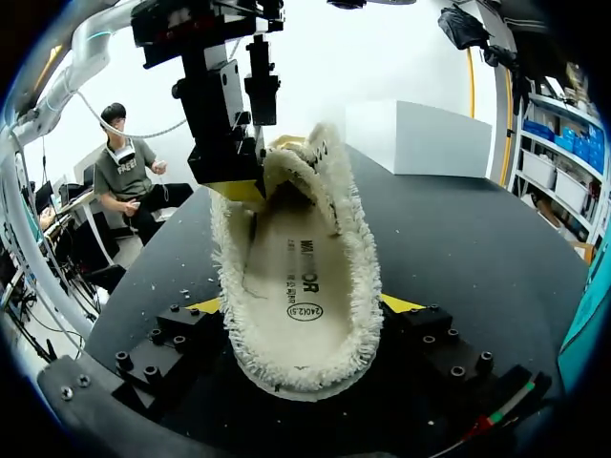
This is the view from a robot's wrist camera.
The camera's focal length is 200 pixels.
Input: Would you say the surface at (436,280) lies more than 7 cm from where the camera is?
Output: Yes
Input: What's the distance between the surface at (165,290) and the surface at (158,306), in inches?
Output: 0.7 in
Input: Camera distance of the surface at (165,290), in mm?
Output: 132 mm
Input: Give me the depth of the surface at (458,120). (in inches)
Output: 11.1 in
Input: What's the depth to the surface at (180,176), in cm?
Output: 148.1 cm
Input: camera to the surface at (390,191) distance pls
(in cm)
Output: 27.7 cm
